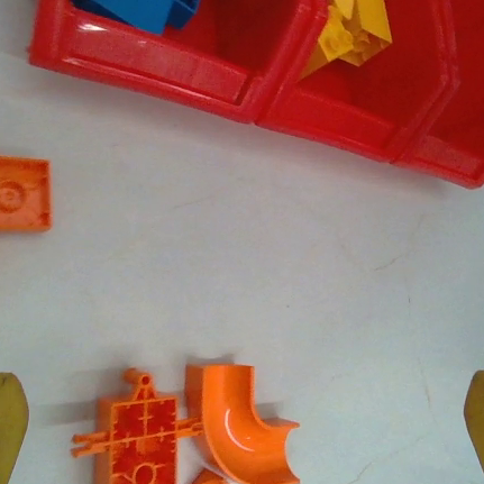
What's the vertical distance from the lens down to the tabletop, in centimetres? 21.7 centimeters
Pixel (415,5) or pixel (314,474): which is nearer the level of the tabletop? pixel (314,474)
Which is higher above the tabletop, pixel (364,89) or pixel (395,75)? pixel (395,75)
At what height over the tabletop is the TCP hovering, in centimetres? 13.6 centimeters
